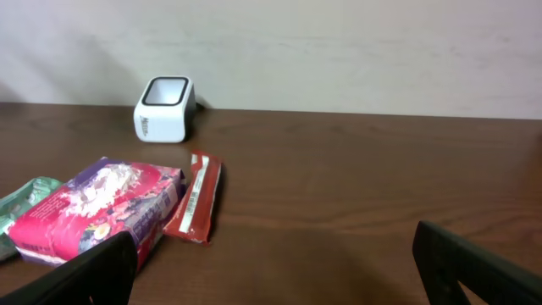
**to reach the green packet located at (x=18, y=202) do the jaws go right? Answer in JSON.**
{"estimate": false}

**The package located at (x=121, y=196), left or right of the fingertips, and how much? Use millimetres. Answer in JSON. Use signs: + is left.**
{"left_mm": 152}

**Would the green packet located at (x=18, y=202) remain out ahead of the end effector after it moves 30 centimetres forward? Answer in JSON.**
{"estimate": false}

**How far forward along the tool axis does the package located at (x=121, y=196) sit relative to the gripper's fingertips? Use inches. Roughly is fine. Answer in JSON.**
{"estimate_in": 6}

